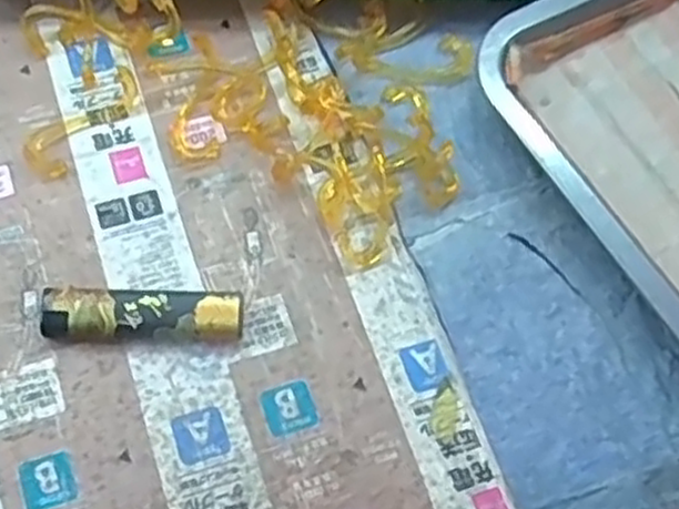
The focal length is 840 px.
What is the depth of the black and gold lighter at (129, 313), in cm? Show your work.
Opposite edges: (39, 315), (243, 316)
Actual size ~ 8.2 cm
Size in the image = sqrt((243 - 39)**2 + (316 - 315)**2) = 204 px
Distance = focal length * actual size / size in the image = 840 * 8.2 / 204 = 33.8 cm
